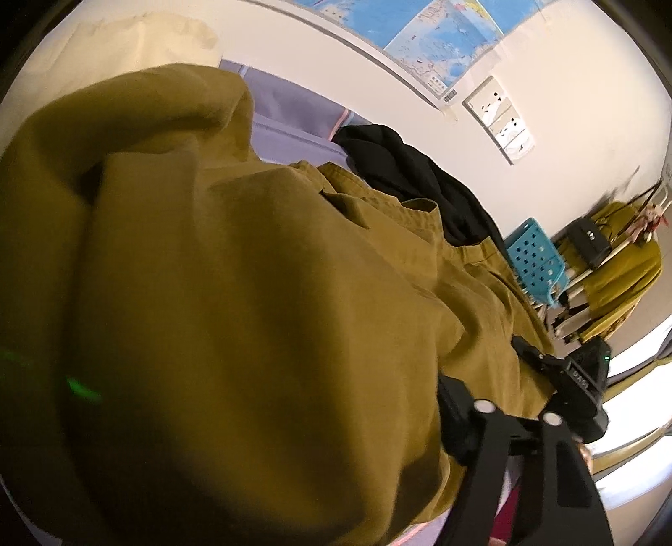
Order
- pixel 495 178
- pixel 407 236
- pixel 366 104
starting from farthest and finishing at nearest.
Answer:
pixel 495 178 → pixel 366 104 → pixel 407 236

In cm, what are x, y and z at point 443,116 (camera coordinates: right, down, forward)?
(19.2, -29.3, 35.0)

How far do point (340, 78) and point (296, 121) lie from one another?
0.298 feet

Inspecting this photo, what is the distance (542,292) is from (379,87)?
79.5cm

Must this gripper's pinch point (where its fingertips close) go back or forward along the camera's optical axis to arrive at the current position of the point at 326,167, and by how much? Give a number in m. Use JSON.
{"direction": "forward", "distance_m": 0.082}

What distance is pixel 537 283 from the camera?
670 millimetres

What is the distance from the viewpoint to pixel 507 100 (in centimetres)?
30.7

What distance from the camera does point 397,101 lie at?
1.040ft

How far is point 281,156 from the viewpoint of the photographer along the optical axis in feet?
0.685

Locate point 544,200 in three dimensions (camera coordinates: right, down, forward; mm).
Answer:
(707, -280, 610)

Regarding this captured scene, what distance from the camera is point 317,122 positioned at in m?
0.311

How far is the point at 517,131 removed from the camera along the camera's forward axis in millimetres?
371

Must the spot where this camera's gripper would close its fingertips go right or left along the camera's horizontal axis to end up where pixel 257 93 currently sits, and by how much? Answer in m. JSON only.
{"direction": "left", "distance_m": 0.097}

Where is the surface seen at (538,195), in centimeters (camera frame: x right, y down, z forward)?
(64.4, -27.8, 58.2)

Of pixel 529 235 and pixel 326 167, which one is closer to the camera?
pixel 326 167

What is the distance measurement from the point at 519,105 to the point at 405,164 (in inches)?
13.28

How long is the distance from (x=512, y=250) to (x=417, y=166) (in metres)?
0.708

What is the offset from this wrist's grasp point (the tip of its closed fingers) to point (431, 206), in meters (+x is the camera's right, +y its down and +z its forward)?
(0.114, -0.124, 0.143)

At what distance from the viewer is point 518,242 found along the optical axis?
74.2 centimetres

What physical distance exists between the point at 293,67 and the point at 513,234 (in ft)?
2.918

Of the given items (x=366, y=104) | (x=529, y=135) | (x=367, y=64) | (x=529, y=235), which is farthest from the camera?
(x=529, y=235)

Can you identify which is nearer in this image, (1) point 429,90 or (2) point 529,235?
(1) point 429,90

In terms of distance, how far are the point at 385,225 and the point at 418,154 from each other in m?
0.230

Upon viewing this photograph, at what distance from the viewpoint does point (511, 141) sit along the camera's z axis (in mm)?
399

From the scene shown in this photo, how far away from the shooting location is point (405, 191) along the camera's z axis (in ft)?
0.968

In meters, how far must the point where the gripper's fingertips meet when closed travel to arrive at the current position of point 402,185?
0.242

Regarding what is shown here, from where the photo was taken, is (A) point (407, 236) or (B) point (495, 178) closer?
(A) point (407, 236)
